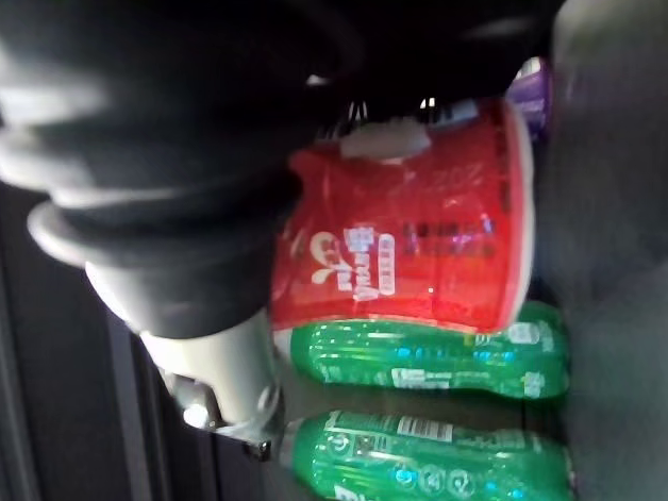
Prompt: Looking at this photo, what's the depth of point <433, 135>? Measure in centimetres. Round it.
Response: Its depth is about 9 centimetres.

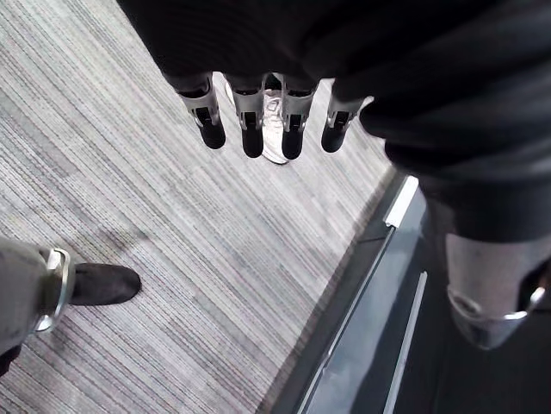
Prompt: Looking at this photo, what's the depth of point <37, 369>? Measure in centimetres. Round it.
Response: Its depth is about 39 centimetres.

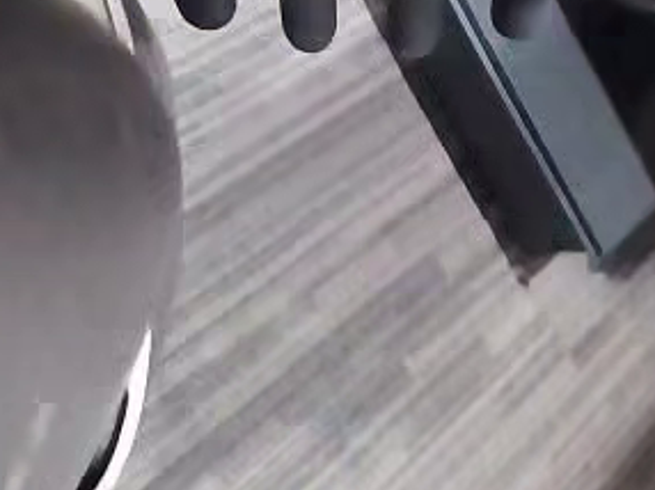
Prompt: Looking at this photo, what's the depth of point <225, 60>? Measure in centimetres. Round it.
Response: Its depth is about 63 centimetres.

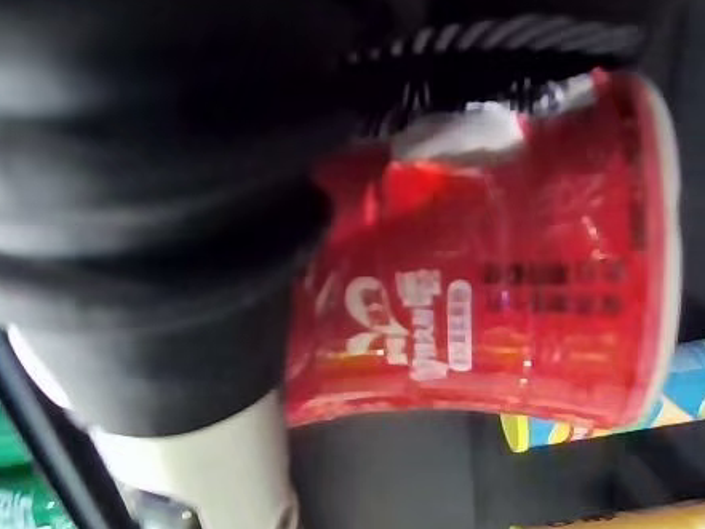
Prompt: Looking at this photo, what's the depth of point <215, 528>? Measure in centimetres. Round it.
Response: Its depth is about 8 centimetres.

